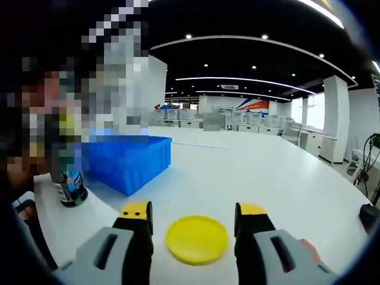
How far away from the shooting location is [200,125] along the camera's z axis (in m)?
2.553

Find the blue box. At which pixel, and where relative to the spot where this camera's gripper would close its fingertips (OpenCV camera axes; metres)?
(128, 163), offset (-0.116, -0.024, 0.041)

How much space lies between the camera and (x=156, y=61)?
2.848 meters

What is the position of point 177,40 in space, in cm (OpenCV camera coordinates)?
(-47.5, -247.1, 224.9)

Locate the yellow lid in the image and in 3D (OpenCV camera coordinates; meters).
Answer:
(196,239), at (0.000, 0.109, 0.111)

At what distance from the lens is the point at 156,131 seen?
0.882 metres

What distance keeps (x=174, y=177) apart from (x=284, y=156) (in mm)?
413

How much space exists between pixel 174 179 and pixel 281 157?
0.389 metres

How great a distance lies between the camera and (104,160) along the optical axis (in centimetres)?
17.4

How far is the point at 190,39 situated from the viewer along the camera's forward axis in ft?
7.086

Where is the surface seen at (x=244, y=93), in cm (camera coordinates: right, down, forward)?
(218.1, -226.0, 518.6)

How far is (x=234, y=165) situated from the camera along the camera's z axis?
333 millimetres

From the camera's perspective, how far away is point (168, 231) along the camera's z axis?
0.119 m

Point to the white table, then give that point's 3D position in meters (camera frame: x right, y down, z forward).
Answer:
[267,178], at (0.167, 0.084, 0.256)

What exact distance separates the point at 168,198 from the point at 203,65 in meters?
4.683

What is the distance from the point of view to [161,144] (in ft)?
0.848

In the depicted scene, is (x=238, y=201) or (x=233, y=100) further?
(x=233, y=100)

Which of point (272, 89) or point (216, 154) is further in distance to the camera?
point (272, 89)

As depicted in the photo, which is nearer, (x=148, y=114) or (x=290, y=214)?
(x=290, y=214)

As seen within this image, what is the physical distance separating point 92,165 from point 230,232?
0.288m
